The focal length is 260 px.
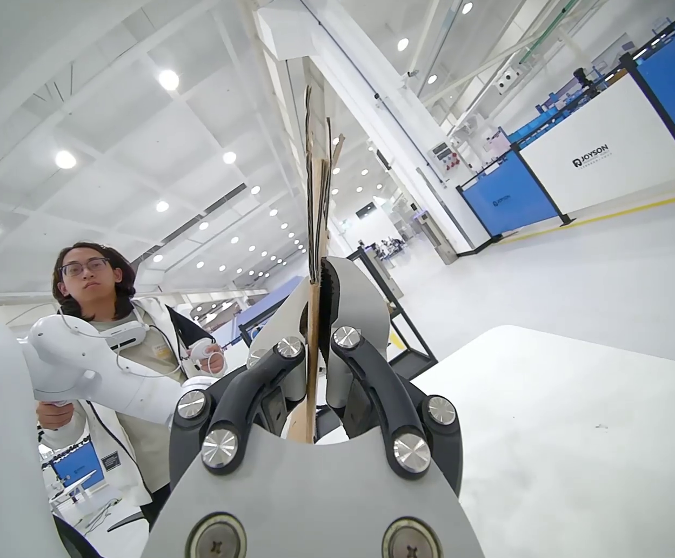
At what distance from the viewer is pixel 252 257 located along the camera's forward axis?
5608mm

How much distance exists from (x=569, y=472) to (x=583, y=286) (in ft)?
7.11

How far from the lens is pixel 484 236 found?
4.07 meters

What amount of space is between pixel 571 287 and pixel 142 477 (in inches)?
103.73

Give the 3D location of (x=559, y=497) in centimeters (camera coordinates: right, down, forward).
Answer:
(23.5, 23.1, 26.2)

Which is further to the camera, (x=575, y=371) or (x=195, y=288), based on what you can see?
(x=195, y=288)

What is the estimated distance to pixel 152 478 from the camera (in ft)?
2.13

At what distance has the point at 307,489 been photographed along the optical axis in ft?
0.17

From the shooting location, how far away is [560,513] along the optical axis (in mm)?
247

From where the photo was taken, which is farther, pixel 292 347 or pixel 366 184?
pixel 366 184

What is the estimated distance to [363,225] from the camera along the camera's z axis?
5.35 m

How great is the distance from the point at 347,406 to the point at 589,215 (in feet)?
13.04

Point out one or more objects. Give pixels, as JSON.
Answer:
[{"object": "carton", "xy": [318, 210]}]

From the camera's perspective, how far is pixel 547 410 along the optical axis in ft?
1.21

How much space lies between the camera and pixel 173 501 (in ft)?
0.16

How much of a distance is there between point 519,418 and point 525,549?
17.9cm

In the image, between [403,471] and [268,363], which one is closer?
[403,471]

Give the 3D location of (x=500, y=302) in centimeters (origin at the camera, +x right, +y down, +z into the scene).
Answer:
(147.5, 23.5, 242.1)
